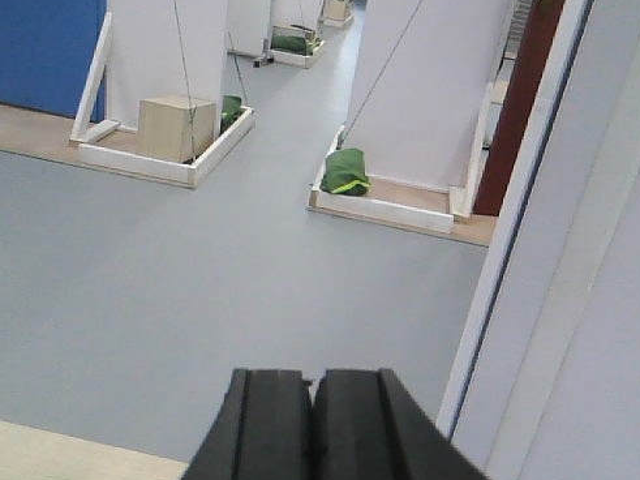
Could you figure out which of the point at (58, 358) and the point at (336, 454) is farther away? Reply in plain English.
Seen from the camera, of the point at (58, 358) and the point at (336, 454) the further one is the point at (58, 358).
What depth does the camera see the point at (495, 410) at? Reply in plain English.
The depth of the point at (495, 410) is 51 centimeters.
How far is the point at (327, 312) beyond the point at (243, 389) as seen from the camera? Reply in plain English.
Depth-wise, the point at (327, 312) exceeds the point at (243, 389) by 199 centimeters.
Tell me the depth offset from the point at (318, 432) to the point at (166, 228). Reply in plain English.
From the camera, the point at (166, 228) is more distant than the point at (318, 432) by 232 centimeters.
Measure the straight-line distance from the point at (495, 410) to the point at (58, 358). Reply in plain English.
Taking depth into account, the point at (495, 410) and the point at (58, 358) are 142 centimeters apart.
